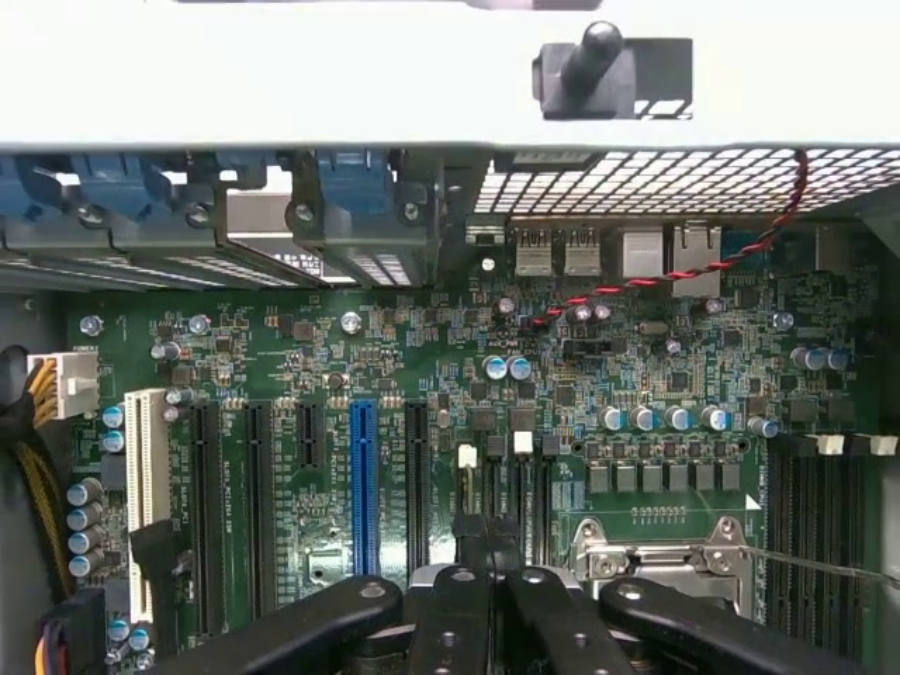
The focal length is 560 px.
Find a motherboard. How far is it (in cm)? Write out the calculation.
Pixel: (314, 432)
Opposite edges: (74, 466), (875, 429)
Size in pixels = √((875 - 74)² + (466 - 429)²) = 802 px
Physical size ≈ 32.1 cm
Depth = focal length × physical size / size in pixels = 560 × 32.1 / 802 = 22.4 cm
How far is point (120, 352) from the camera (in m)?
0.215
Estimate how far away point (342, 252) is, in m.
0.118
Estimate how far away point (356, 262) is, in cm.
13.6
